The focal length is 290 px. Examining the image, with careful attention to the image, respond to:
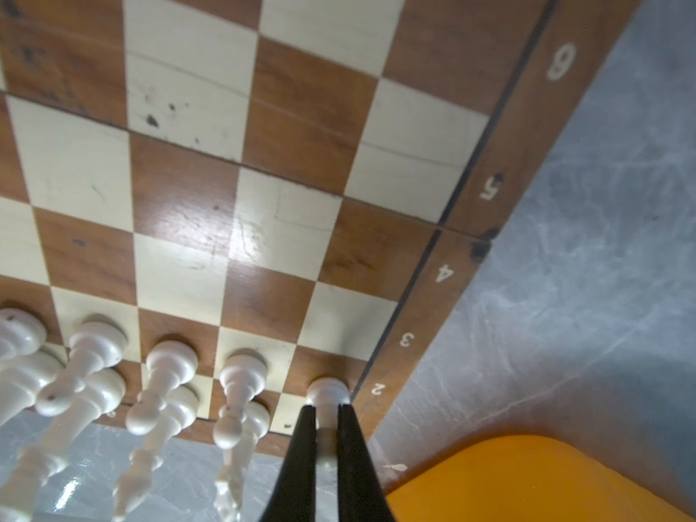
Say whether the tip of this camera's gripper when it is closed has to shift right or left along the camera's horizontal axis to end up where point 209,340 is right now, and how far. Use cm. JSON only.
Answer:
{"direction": "left", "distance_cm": 3.8}

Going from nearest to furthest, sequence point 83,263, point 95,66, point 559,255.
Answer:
point 95,66, point 83,263, point 559,255

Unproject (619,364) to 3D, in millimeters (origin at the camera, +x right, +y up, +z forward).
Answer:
(112, -40, 132)

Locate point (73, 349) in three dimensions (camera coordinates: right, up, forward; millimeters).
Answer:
(-84, -25, 84)

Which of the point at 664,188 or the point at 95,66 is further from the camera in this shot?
the point at 664,188

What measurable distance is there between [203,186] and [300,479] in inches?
2.65

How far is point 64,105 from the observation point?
0.193 ft

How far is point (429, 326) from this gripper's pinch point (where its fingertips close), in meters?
0.04

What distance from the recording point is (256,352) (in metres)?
0.10

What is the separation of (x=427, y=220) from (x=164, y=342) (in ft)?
0.29

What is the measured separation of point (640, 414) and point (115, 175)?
0.23 meters

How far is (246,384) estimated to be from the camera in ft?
0.32

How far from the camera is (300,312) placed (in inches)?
3.57

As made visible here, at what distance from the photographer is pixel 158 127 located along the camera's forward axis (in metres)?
0.06

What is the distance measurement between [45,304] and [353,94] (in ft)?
0.36

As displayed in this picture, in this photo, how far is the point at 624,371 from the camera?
0.14m

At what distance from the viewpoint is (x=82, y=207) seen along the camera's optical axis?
70 millimetres

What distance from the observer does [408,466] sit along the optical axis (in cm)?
17.0

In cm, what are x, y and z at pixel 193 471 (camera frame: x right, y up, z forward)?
(-9.1, -11.6, 16.9)

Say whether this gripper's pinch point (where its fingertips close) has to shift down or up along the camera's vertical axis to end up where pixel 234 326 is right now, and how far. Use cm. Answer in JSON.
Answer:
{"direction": "up", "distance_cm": 2.8}

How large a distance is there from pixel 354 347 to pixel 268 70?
0.256ft

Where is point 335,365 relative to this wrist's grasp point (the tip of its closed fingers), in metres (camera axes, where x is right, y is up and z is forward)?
(0.004, 0.014, 0.008)

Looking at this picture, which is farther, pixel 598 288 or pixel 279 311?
pixel 598 288

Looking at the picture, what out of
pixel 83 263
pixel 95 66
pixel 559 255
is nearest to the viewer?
pixel 95 66

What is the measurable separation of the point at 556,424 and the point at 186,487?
0.21m

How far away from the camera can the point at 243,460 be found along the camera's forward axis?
0.328ft

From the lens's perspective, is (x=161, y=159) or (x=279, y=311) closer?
(x=161, y=159)
